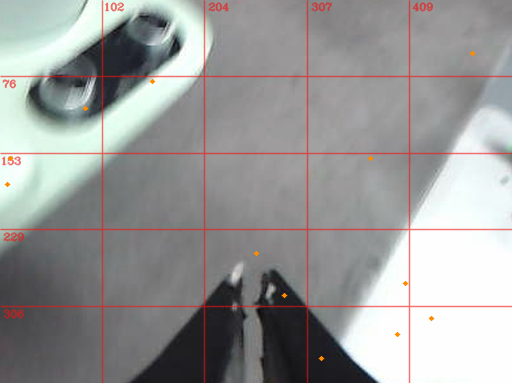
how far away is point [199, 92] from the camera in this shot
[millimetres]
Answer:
498
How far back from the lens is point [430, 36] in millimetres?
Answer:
613
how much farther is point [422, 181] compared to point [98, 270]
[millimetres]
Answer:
111
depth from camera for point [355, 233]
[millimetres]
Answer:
472
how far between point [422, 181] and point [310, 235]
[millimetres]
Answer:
124
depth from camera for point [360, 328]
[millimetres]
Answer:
457
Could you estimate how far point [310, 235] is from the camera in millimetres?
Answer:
462
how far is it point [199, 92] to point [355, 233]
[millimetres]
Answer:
175
